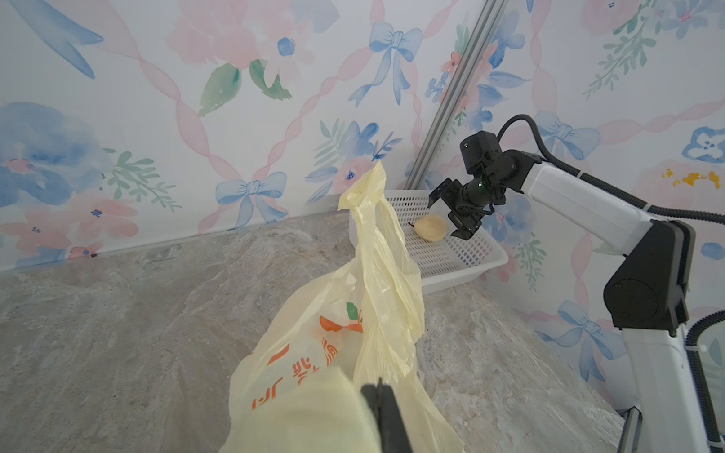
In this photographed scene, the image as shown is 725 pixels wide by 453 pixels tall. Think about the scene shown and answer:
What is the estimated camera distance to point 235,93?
0.502 m

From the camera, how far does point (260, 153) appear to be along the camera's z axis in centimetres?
59.4

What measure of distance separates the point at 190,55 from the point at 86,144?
0.583 feet

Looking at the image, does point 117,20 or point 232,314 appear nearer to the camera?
point 117,20

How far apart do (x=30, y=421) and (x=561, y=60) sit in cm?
97.9

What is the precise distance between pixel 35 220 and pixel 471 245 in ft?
2.666

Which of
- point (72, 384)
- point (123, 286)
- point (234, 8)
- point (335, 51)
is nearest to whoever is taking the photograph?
point (72, 384)

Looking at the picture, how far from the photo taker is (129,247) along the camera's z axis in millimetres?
530

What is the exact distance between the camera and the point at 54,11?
338mm

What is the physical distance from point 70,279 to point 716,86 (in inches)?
40.99

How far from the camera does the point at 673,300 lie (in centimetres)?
31.8

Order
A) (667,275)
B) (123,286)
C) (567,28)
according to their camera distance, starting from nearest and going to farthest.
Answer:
(667,275) → (123,286) → (567,28)

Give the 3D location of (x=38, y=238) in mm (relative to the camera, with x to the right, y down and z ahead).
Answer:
(-460, 16, 452)

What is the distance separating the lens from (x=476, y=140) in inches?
22.51

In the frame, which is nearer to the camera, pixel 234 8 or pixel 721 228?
pixel 234 8

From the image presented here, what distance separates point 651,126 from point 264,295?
763 mm

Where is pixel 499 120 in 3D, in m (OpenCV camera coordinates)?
(0.346, -0.248, 0.741)

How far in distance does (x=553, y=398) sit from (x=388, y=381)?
23.94 inches

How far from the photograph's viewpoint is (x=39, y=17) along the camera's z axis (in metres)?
0.334

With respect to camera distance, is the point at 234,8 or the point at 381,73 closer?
the point at 234,8

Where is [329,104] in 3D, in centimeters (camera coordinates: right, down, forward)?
(-6.6, -23.2, 62.2)

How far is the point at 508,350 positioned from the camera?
62.0cm

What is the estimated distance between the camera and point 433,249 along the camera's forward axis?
2.601 ft
